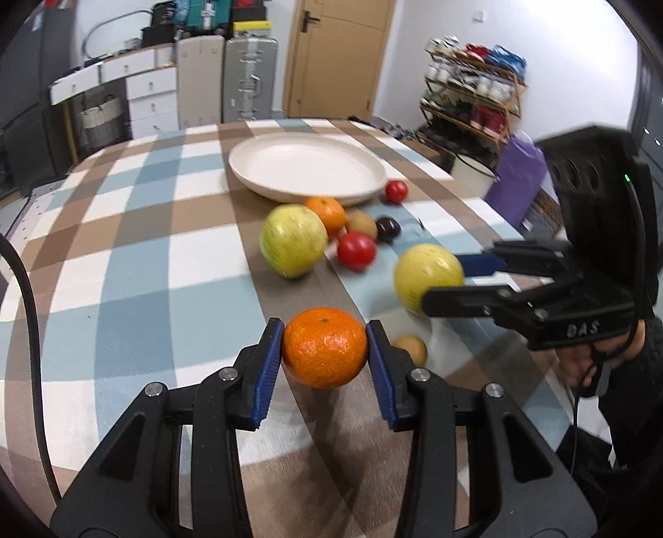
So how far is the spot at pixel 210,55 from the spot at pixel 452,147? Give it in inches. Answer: 63.2 in
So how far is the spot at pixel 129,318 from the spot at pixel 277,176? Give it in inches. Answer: 9.1 in
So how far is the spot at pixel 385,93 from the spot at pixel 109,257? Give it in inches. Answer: 101.8 in
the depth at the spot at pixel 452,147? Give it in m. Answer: 1.336 m
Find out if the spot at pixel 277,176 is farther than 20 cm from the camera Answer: yes
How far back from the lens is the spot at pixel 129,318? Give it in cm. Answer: 13.9 cm
